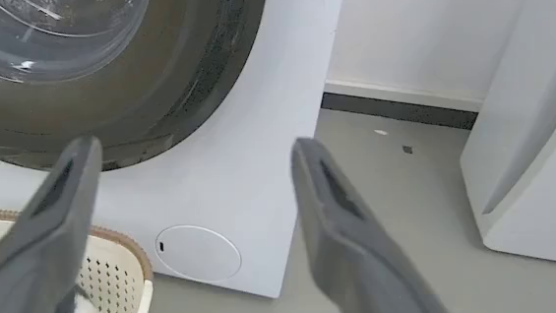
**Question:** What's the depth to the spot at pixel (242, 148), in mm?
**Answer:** 507 millimetres.

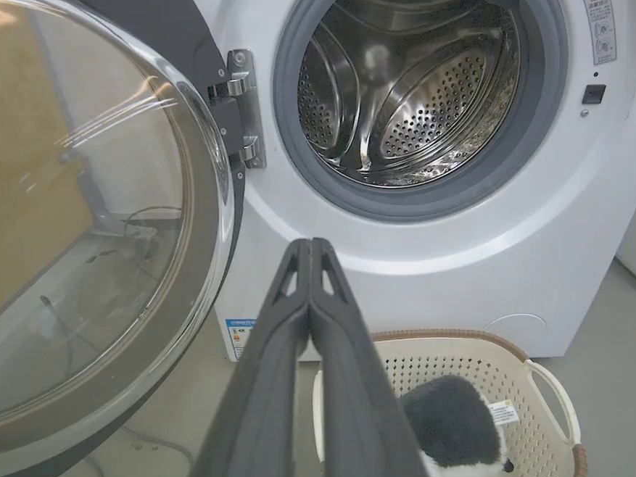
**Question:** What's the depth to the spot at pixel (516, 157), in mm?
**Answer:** 444 millimetres.

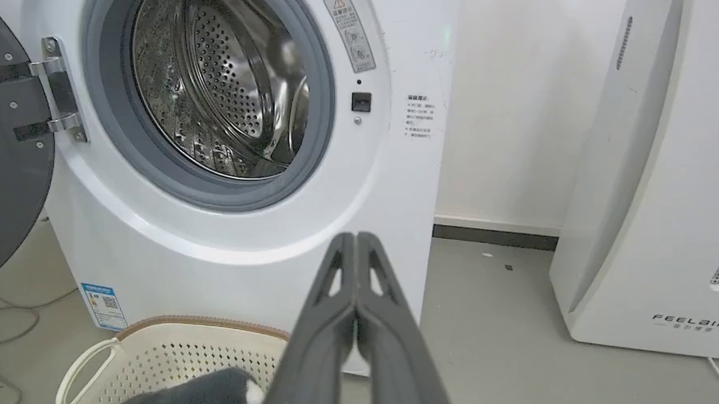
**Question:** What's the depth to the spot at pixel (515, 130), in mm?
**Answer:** 916 millimetres.

